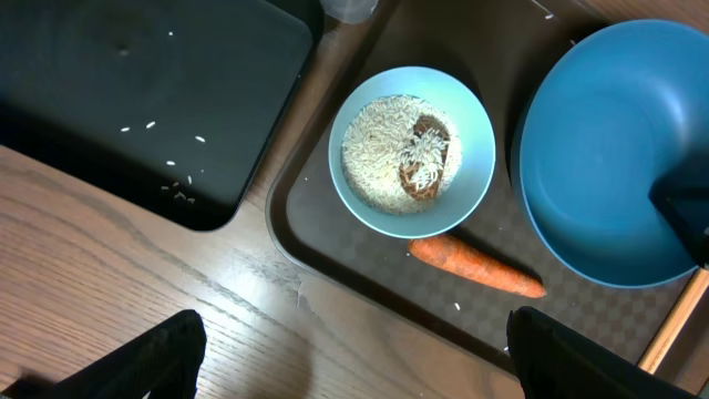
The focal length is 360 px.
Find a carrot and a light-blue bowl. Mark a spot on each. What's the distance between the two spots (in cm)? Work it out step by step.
Carrot: pixel (441, 249), depth ≈ 28.0 cm
Light-blue bowl: pixel (422, 82), depth ≈ 26.7 cm
Gap across the image ≈ 12.7 cm
Depth gap = 28.0 - 26.7 = 1.3 cm
Straight-line distance = √(gap across the image² + depth gap²) = √(12.7² + 1.3²) = 12.8 cm
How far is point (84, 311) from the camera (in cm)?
28.8
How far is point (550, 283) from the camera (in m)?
0.324
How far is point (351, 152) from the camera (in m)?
0.279
